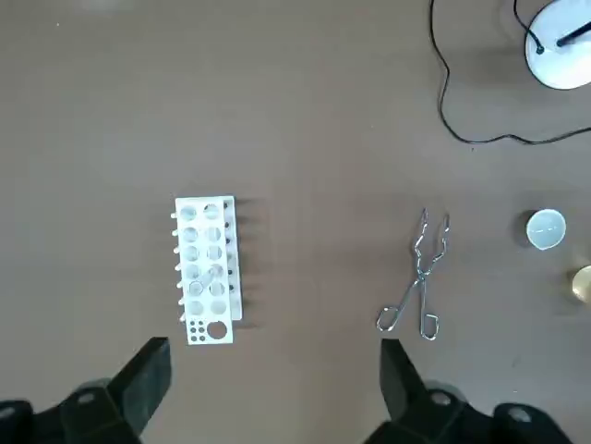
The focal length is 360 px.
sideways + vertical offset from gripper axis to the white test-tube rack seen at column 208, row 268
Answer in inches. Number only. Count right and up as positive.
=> (-5.1, -2.3)
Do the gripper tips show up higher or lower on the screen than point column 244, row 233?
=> lower
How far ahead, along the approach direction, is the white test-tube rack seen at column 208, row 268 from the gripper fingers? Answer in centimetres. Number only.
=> 37.2
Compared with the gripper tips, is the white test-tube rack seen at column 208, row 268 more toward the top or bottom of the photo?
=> top
